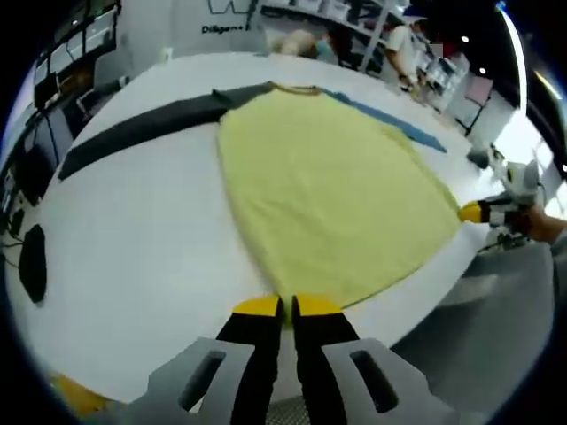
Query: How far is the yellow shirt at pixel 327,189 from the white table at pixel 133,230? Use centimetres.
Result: 19.9 centimetres.
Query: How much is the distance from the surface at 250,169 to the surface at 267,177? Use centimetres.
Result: 2.1 centimetres.
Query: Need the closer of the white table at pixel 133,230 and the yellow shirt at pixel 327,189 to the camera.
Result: The white table.
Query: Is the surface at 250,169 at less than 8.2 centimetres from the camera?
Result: No.
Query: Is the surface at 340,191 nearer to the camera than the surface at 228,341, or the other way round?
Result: The surface at 228,341.
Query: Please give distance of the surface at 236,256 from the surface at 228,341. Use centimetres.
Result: 8.0 centimetres.
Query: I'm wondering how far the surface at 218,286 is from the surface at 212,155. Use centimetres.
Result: 14.5 centimetres.
